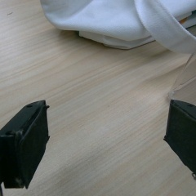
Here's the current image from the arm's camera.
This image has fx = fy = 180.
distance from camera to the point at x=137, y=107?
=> 6.8 inches
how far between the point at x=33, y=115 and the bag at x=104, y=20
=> 6.0 inches
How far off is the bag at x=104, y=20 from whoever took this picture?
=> 7.7 inches
